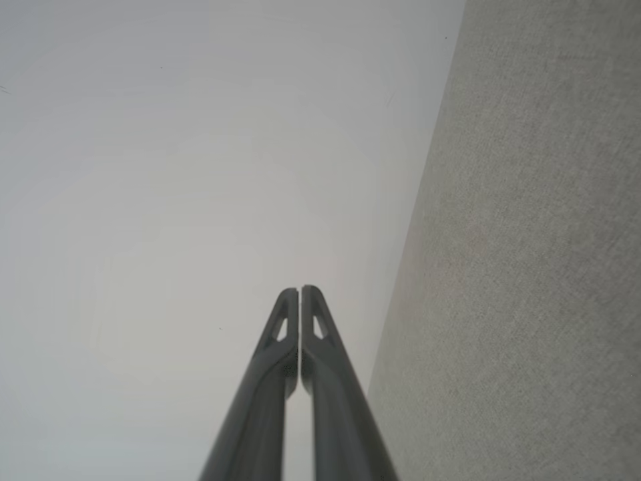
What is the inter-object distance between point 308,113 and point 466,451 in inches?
17.76

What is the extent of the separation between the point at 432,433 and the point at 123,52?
58.8cm

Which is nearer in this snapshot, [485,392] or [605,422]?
[605,422]

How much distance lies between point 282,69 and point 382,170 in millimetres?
208

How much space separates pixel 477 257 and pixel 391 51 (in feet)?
1.231

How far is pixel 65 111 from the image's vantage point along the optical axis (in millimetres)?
457

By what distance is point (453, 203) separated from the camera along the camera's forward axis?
287 millimetres

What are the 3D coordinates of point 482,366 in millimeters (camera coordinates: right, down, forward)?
(112, 87, 230)

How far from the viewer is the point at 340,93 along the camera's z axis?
1.639 ft

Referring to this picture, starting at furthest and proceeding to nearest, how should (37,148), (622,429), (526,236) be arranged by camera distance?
(37,148) → (526,236) → (622,429)

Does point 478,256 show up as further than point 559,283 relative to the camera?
Yes

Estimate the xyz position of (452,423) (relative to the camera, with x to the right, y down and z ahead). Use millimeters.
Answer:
(106, 147, 263)

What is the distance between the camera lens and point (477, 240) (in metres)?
0.247

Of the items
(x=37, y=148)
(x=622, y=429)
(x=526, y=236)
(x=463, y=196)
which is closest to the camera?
(x=622, y=429)

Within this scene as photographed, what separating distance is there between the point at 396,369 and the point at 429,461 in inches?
4.41

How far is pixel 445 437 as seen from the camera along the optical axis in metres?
0.270

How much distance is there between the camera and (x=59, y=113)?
45.5 centimetres

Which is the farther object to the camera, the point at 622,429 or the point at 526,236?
the point at 526,236

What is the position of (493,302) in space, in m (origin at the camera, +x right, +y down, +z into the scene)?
(0.113, 0.041, 0.223)

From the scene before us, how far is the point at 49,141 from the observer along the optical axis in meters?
0.464

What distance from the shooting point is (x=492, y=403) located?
0.216 meters

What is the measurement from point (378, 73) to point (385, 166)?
132 mm

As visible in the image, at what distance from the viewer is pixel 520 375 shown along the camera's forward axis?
193mm
